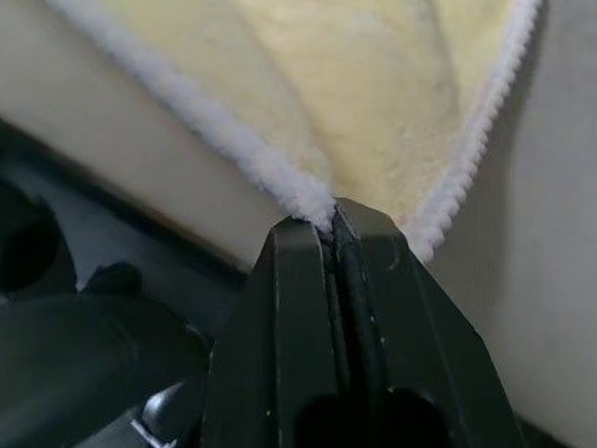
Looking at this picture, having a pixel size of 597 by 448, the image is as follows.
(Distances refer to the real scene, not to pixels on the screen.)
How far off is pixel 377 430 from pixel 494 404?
13mm

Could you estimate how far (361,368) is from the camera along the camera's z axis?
65mm

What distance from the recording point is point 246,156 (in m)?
0.099

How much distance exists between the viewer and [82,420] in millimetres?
389

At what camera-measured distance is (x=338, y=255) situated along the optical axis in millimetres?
81

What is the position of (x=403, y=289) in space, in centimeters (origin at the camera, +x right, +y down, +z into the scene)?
(1.3, 0.8, 7.0)

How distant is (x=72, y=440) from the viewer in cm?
38.4

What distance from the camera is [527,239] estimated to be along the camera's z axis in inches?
6.71

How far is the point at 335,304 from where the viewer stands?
75 mm

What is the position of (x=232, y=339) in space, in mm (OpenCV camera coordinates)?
(-8, 13, 66)

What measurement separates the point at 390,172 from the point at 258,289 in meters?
0.071

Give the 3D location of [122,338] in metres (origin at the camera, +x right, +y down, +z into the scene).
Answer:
(-0.140, 0.091, 0.449)

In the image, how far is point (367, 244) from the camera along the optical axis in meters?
0.076

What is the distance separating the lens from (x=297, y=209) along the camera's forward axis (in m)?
0.091

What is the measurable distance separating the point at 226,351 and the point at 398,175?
0.082m
